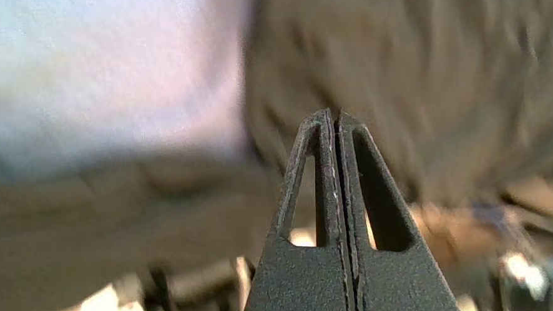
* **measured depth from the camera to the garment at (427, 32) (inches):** 11.0
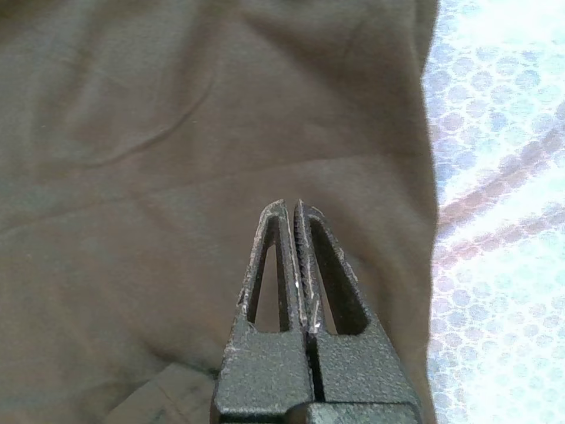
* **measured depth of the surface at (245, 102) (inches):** 6.5
